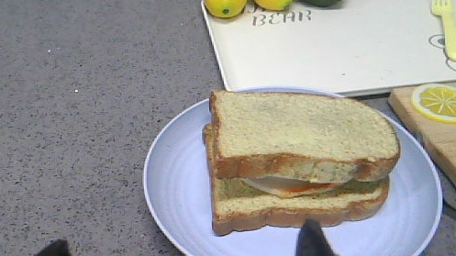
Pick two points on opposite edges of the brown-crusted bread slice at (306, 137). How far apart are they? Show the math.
Actual size ~ 13.8 cm
Endpoints: (215, 135), (397, 140)
Size in pixels = sqrt((397 - 215)**2 + (140 - 135)**2) = 182 px
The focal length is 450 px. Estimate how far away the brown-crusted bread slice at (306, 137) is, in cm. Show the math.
Depth = focal length * actual size / size in pixels = 450 * 13.8 / 182 = 34.1 cm
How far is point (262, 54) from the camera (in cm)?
53.2
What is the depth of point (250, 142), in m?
0.325
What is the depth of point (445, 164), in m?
0.376
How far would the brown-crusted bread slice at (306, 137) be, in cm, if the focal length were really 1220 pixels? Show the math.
Depth = focal length * actual size / size in pixels = 1220 * 13.8 / 182 = 92.5 cm
